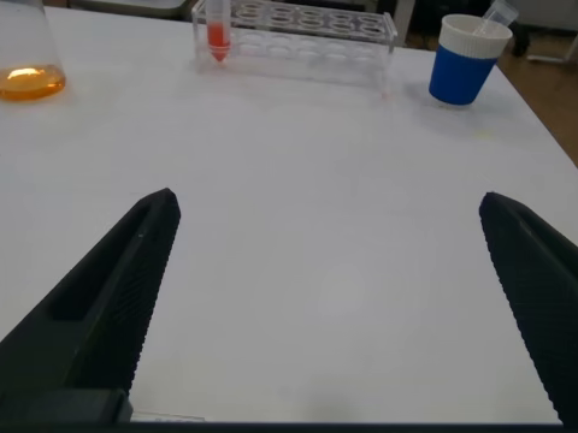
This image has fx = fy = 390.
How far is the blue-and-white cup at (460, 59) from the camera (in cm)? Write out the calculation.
Physical span ≈ 6.4 cm
Endpoints: (436, 55), (493, 66)
Span in pixels = sqrt((493 - 436)^2 + (66 - 55)^2) = 58 px
Distance from the camera = focal length * physical span / span in pixels = 390 * 6.4 / 58 = 43.0 cm
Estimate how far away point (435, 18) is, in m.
2.85
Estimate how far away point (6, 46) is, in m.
0.37
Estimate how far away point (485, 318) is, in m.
0.27
